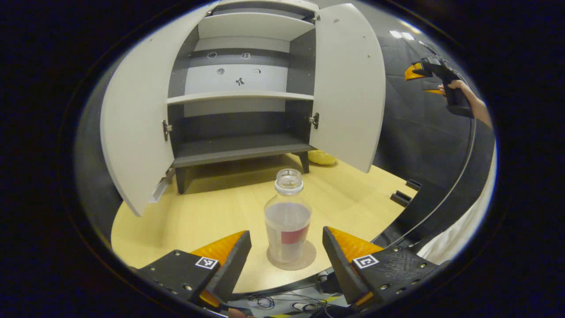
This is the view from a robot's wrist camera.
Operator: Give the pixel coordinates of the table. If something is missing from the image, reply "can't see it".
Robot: (x=198, y=221)
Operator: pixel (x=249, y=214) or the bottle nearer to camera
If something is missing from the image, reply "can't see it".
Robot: From the camera's viewpoint, the closer of pixel (x=249, y=214) and the bottle is the bottle.
